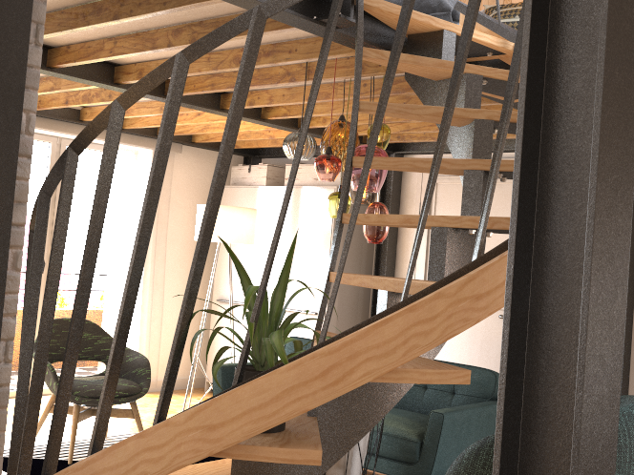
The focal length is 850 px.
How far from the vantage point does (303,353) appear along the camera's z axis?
228 centimetres

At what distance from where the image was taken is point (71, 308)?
7.73 meters

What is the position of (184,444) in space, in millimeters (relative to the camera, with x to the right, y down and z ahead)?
(-346, 546, 2269)

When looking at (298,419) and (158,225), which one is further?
(158,225)

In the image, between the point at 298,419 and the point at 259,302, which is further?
the point at 298,419

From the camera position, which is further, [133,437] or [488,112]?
[488,112]

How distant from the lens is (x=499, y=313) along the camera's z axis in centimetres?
674

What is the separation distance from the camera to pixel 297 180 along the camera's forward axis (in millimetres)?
7692

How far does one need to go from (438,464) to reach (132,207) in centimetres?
421

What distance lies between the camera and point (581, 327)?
1180 millimetres

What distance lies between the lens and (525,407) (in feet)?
4.24

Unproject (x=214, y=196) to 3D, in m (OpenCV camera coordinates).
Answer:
(-0.28, -0.11, 2.35)

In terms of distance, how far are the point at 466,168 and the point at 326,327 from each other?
1086mm

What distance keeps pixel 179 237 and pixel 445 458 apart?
14.0ft

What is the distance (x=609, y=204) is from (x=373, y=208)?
3.44 meters

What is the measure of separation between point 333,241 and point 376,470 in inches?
84.6

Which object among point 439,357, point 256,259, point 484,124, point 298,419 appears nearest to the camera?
point 298,419

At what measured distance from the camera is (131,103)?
2.50 m

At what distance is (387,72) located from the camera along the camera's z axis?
92.4 inches

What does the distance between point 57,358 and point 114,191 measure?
248 centimetres

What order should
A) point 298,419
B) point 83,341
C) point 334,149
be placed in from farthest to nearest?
point 83,341 > point 334,149 > point 298,419

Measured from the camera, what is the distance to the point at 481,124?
10.8ft

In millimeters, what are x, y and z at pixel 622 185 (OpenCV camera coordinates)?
(459, -78, 1242)
